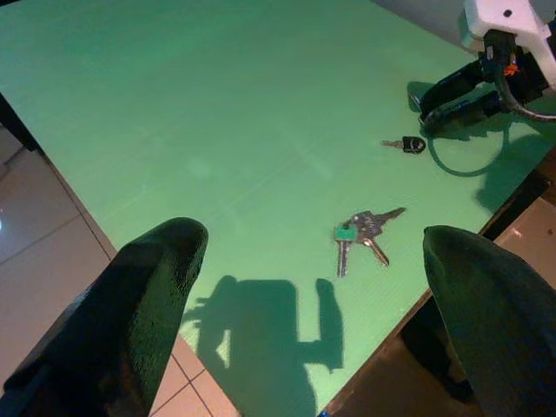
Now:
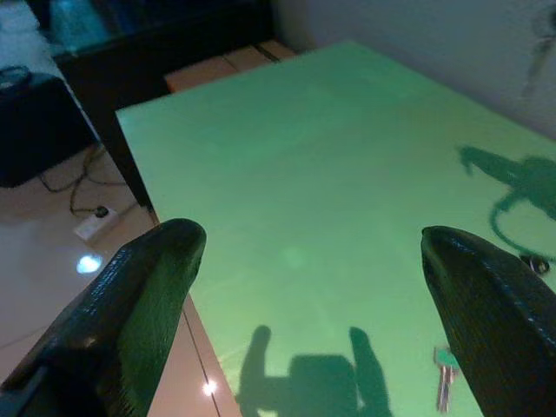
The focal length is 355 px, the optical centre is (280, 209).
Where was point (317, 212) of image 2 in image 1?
[217, 121]
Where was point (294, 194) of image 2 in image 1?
[191, 105]
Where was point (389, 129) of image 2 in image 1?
[283, 31]
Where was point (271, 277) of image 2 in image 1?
[177, 189]
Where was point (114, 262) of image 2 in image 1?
on the gripper
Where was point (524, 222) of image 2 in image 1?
[406, 111]
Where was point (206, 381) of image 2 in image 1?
hidden
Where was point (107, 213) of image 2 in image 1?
out of view
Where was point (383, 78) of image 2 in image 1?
out of view
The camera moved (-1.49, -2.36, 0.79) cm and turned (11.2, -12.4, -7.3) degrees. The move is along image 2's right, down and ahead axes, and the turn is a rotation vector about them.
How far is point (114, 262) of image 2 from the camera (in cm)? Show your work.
Match in image 1: it moves with the camera, so can't triangulate
Depth by eye: about 7.7 cm
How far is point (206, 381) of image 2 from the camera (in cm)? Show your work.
Match in image 1: hidden, so can't triangulate
Depth by eye: about 78.1 cm
